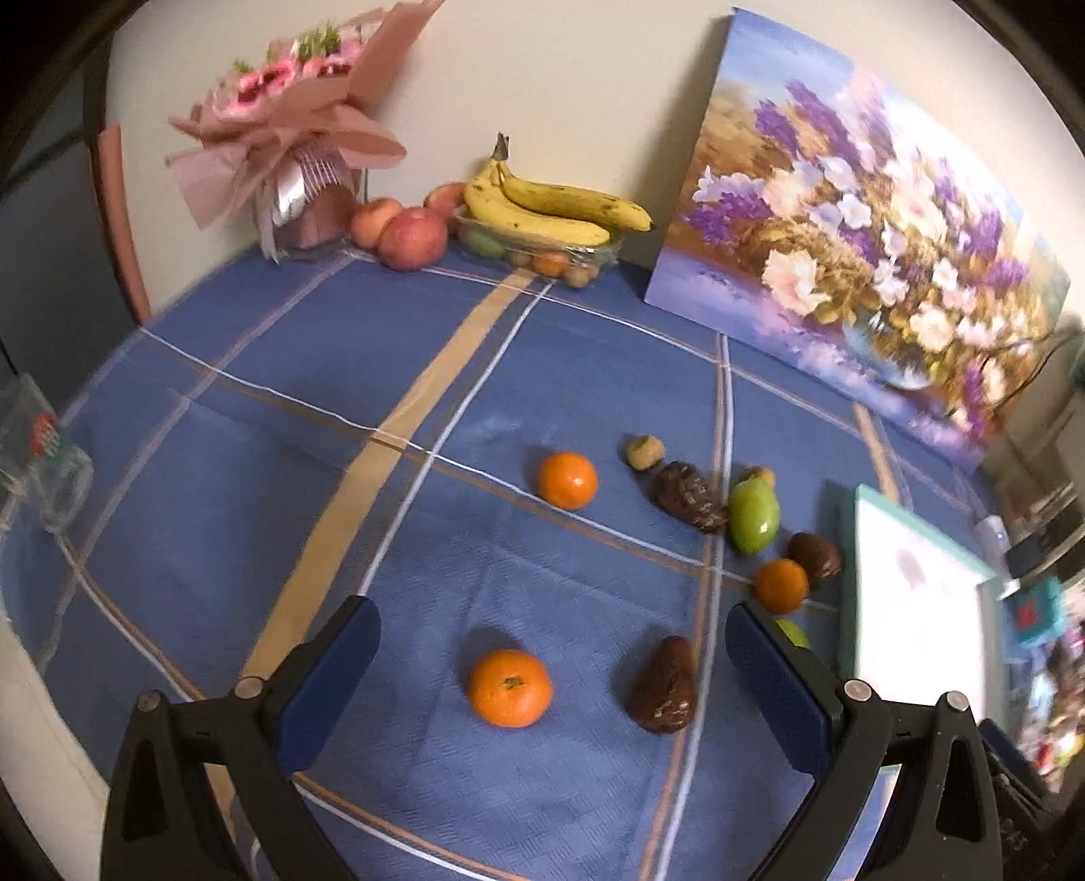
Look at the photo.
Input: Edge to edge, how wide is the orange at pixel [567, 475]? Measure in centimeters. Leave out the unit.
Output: 3.5
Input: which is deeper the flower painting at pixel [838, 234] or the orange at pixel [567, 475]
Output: flower painting
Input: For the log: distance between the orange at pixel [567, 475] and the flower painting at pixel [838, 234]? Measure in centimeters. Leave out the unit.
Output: 39.5
